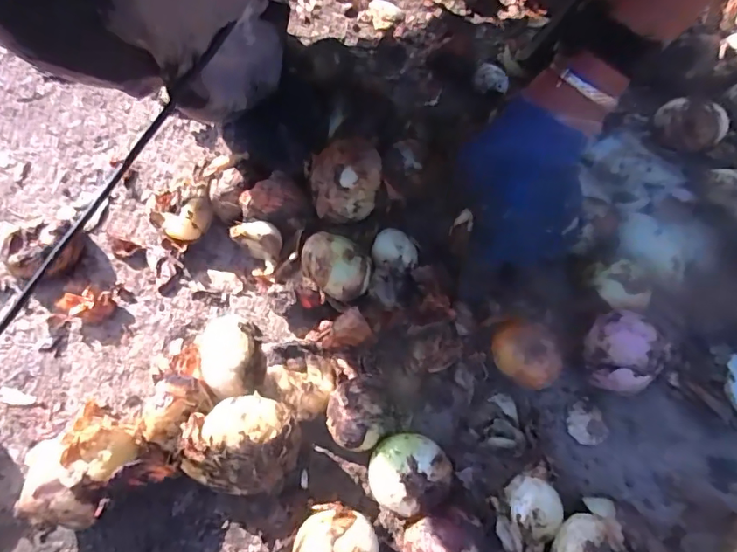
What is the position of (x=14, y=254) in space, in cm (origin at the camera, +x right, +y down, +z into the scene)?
(-31.9, -1.9, 42.7)

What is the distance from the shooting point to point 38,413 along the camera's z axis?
1.341 feet

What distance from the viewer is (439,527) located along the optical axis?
1.151ft

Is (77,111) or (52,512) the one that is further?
(77,111)

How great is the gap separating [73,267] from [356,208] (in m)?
0.274

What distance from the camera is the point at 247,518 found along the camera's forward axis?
387 millimetres

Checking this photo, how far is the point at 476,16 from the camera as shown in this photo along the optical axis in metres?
0.625

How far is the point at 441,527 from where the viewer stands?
0.350 m

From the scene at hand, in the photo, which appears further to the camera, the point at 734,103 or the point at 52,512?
the point at 734,103

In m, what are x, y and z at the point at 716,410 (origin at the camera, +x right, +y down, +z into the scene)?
(0.282, 0.109, 0.432)

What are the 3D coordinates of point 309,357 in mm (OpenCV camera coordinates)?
(-51, 68, 418)

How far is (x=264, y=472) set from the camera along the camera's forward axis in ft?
1.193

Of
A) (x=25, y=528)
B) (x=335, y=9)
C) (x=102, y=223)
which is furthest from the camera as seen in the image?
(x=335, y=9)

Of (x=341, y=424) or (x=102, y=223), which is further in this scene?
(x=102, y=223)

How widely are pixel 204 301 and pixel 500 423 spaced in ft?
0.920

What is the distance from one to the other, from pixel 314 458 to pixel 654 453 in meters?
0.274

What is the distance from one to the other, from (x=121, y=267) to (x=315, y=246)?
19.9 cm

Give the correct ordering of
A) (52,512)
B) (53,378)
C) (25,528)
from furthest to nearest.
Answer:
(53,378) > (25,528) > (52,512)

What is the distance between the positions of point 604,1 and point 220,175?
0.331 metres

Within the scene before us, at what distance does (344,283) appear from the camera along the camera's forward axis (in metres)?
0.419

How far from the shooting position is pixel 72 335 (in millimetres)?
438

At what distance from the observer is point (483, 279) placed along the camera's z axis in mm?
442

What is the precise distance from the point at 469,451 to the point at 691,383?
0.198m
